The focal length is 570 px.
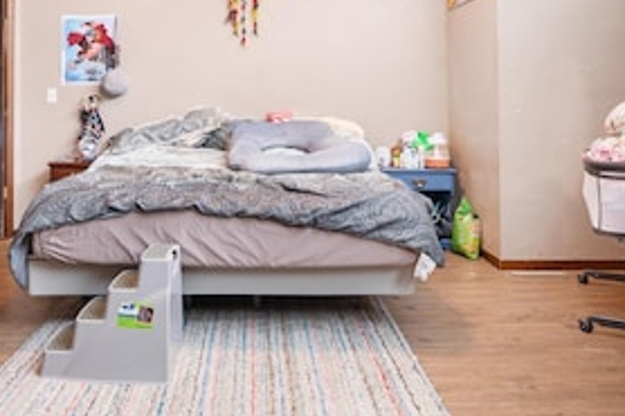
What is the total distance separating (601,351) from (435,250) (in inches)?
29.6

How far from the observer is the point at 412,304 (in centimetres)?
303

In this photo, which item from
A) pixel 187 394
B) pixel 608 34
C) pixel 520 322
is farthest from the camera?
pixel 608 34

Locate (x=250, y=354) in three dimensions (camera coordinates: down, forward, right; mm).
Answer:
(555, 2366, -268)

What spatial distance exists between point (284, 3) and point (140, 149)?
5.32 feet

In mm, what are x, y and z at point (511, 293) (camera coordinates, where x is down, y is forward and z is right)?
(397, 3251, 978)

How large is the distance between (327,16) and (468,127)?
1284 millimetres

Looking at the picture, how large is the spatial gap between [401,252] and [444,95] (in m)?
2.27

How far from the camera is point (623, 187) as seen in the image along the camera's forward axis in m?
2.68

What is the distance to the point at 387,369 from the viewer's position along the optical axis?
2322mm

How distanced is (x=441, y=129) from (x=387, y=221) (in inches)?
87.4

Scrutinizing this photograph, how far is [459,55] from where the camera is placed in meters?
4.03

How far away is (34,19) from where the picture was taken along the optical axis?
3923 mm

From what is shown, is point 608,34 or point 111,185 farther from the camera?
point 608,34

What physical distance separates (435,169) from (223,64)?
5.56 feet

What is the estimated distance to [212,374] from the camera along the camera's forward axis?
2182 millimetres

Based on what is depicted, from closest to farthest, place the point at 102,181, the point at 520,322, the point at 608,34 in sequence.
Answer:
1. the point at 102,181
2. the point at 520,322
3. the point at 608,34

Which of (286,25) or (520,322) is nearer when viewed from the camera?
(520,322)

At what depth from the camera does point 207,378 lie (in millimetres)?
2148

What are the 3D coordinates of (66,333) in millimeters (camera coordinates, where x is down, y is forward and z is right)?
(504, 2302, -1016)

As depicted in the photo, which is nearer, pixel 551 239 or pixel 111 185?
pixel 111 185

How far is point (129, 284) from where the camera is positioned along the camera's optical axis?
7.06 ft

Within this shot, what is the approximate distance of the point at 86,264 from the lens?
2243 mm
